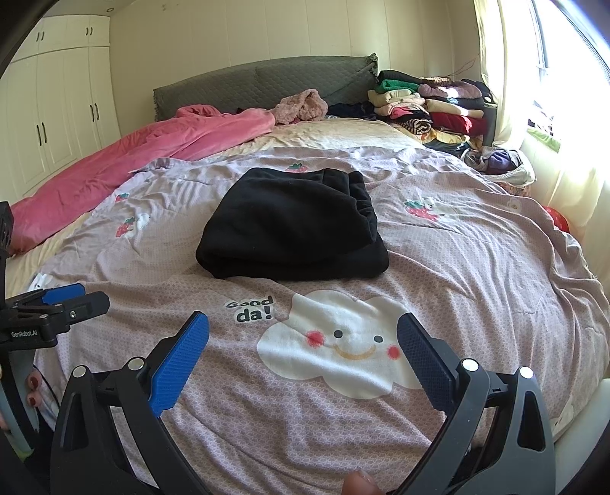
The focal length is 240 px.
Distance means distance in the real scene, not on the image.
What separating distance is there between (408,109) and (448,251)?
155.0 cm

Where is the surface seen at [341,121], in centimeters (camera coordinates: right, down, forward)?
(25.9, -86.4, 138.9)

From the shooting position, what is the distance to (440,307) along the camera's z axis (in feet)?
0.628

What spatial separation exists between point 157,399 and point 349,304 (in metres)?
0.181

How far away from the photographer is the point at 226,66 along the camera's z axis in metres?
1.649

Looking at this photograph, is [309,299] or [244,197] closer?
[309,299]

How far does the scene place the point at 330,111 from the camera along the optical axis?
1641mm

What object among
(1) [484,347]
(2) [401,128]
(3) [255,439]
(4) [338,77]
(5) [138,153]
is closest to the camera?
(3) [255,439]

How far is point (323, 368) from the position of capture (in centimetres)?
16.7

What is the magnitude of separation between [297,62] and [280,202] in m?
2.066

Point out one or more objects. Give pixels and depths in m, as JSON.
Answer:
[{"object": "printed smiling white cloud", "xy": [343, 354], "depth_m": 0.176}, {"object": "rumpled pink blanket", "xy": [153, 152], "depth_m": 0.757}, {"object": "grey headboard", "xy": [267, 84], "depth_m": 1.656}, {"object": "lilac patterned bedspread", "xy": [477, 267], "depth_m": 0.229}]

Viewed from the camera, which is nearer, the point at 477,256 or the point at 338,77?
the point at 477,256

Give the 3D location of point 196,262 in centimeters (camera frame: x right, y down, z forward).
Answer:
(-13.8, 1.6, 28.1)

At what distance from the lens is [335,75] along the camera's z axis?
1594 millimetres

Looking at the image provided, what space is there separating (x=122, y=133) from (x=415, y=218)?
10.236ft

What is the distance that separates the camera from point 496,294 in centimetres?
19.2

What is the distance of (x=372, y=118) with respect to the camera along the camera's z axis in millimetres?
1495

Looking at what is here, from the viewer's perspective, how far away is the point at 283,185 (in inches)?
11.72
